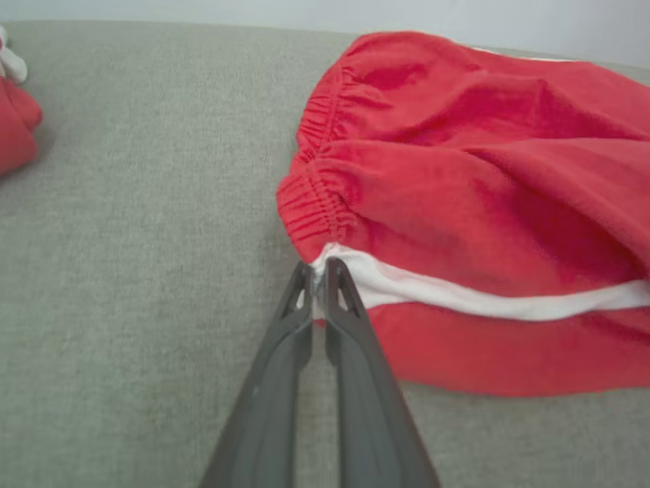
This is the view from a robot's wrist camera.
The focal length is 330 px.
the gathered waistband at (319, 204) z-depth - 12.8 cm.
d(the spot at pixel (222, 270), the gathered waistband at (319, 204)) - 4.8 cm.
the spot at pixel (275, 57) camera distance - 24.4 cm.
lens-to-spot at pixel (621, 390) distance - 14.0 cm.
